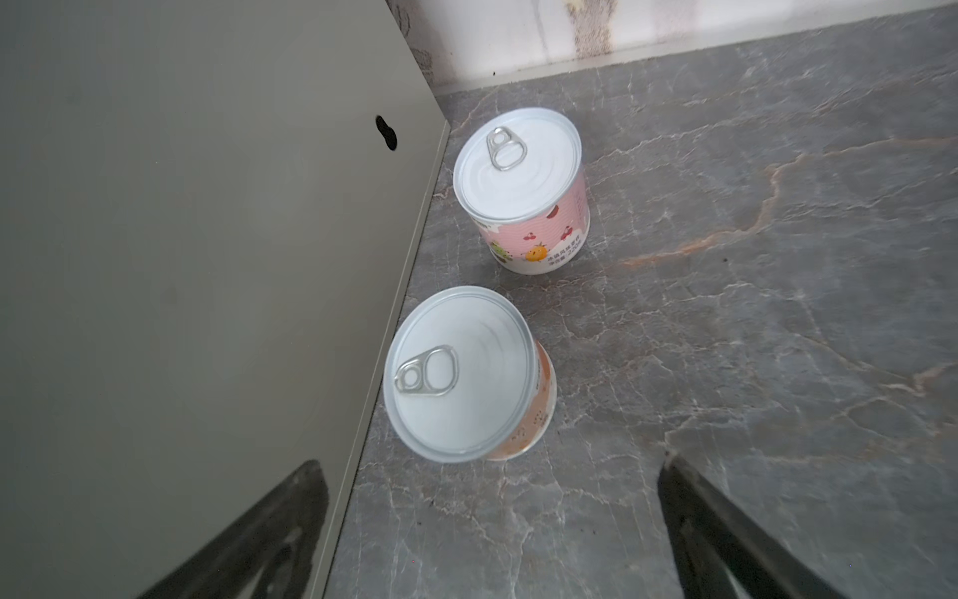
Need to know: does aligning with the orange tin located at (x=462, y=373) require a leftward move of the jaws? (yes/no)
Yes
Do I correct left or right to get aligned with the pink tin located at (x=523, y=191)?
Right
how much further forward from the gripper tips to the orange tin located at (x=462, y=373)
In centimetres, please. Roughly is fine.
6 centimetres
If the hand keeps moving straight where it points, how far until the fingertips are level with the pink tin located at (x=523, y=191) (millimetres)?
128 millimetres
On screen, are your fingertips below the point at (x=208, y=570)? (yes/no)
No
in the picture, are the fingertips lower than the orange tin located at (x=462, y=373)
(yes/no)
Yes
